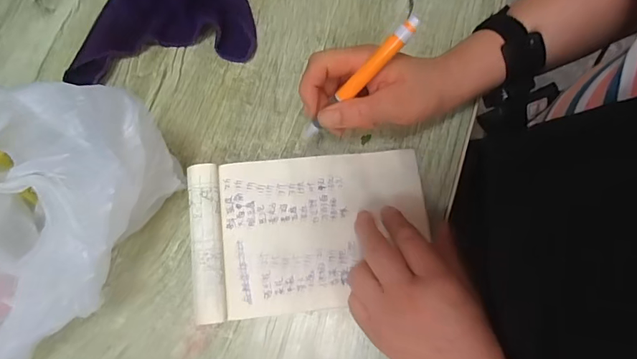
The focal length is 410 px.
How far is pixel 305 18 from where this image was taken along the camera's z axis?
416 mm

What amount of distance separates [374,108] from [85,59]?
28.8 cm

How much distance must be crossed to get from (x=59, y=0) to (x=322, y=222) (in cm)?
36.7

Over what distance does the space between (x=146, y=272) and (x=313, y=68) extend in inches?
8.84

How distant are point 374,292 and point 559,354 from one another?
128mm

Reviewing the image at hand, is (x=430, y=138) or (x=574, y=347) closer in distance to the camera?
(x=574, y=347)

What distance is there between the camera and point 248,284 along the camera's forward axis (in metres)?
0.333

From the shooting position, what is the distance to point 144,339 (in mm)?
342

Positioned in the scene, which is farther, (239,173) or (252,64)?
(252,64)

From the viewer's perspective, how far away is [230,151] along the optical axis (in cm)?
38.2

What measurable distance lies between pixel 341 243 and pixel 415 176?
90 mm

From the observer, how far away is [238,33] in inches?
15.83

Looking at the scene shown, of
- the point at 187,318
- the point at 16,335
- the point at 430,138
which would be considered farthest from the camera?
the point at 430,138

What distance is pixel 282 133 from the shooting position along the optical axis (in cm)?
38.5

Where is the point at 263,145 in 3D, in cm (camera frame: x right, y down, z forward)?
(-5.1, -3.2, 38.3)

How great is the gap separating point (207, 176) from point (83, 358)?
0.181m

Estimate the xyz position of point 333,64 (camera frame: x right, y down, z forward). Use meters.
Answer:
(0.011, -0.088, 0.313)

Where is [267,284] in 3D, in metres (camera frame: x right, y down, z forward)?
(-0.041, 0.085, 0.333)

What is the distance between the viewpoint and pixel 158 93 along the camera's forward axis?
40.1 centimetres

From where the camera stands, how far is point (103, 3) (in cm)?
43.5

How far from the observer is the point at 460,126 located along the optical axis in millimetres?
384

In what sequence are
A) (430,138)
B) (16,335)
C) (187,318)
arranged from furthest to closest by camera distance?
(430,138)
(187,318)
(16,335)

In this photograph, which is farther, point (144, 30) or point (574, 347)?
point (144, 30)
